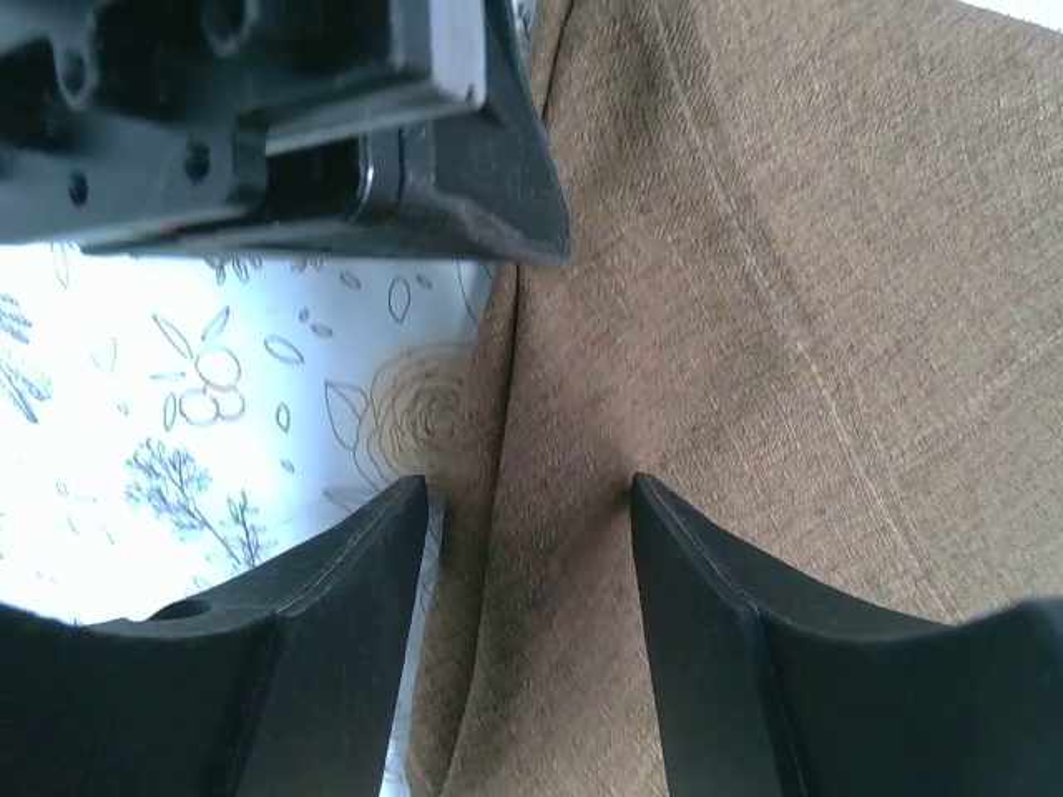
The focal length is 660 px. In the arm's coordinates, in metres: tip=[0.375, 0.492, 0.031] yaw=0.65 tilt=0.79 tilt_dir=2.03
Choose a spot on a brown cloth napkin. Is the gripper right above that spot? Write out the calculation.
Brown cloth napkin: pixel (803, 319)
Where the gripper would land: (525, 489)
Gap right in the image ≈ 0.067 m
Gap up in the image ≈ 0.039 m
Image right, in the arm's axes = (cos(yaw), sin(yaw)) = (cos(0.65), sin(0.65)) = (0.796, 0.605)
Image up, in the arm's axes = (-sin(yaw), cos(yaw)) = (-0.605, 0.796)
Move = gap right · image right + gap up · image up = 0.067 · (0.796, 0.605) + 0.039 · (-0.605, 0.796) = (0.030, 0.072) m
New position = tip + move = (0.375, 0.492) + (0.030, 0.072) = (0.405, 0.564) m
Distance to move = √(0.030² + 0.072²) = 0.078 m
Lined up (within 0.02 m)? 0.078 ≥ 0.02, so no
